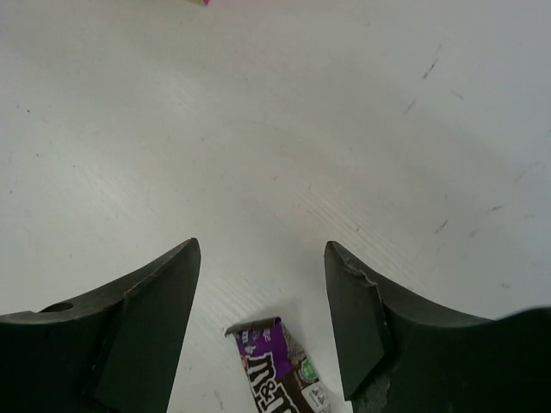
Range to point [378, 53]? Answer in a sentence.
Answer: The distance from the camera to point [378, 53] is 11.5 inches.
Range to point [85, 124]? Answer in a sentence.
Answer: The distance from the camera to point [85, 124] is 12.9 inches.
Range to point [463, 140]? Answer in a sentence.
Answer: The distance from the camera to point [463, 140] is 10.7 inches.
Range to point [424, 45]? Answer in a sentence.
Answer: The distance from the camera to point [424, 45] is 11.3 inches.
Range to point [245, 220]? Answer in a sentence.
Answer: The distance from the camera to point [245, 220] is 11.5 inches.
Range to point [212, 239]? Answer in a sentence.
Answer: The distance from the camera to point [212, 239] is 11.6 inches.
